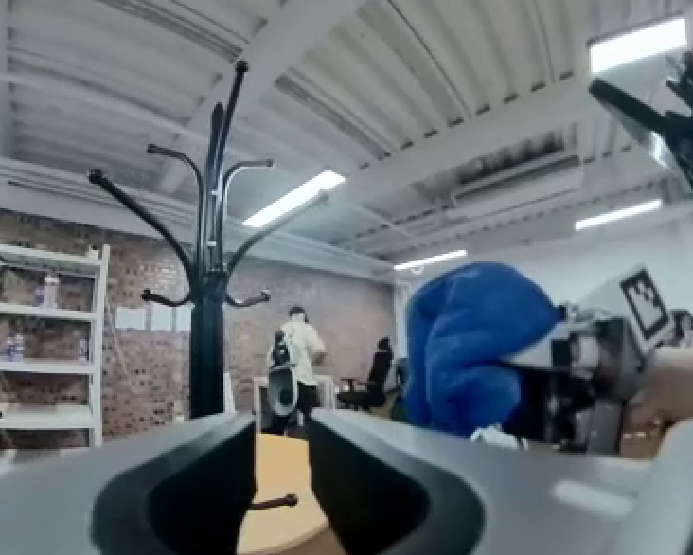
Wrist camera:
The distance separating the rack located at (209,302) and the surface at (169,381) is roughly 2.67 m.
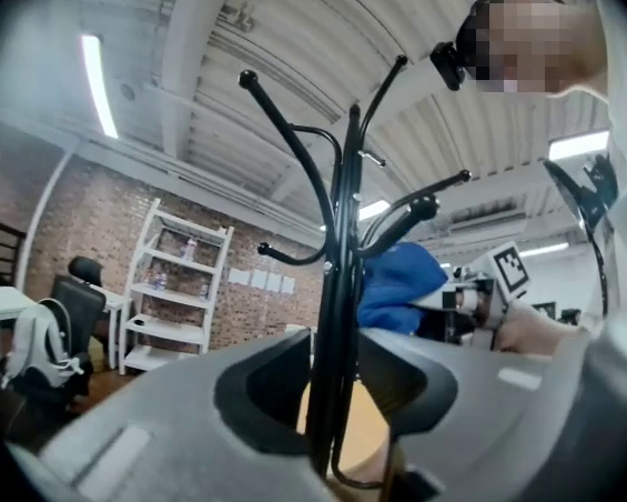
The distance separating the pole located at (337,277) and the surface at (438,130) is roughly 1.92 m.
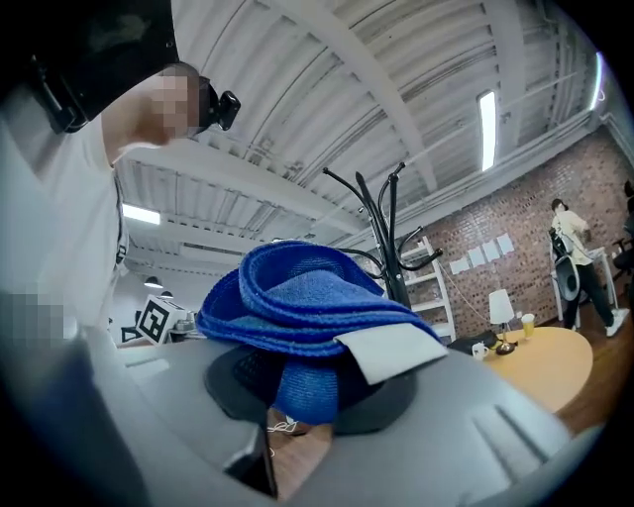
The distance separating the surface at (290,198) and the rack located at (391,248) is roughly 1.64 m.
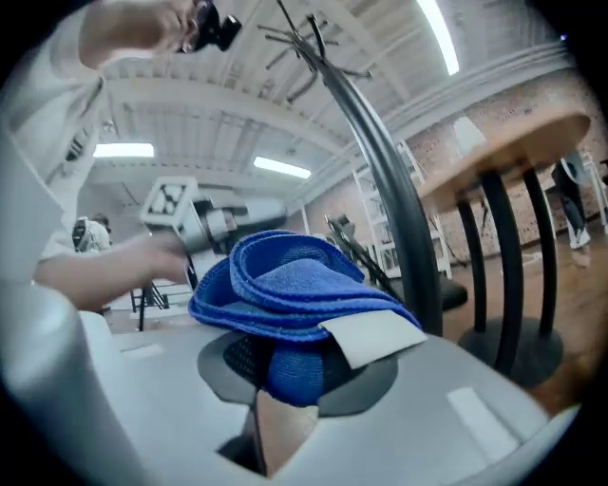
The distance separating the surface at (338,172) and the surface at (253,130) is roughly 2.06 m.
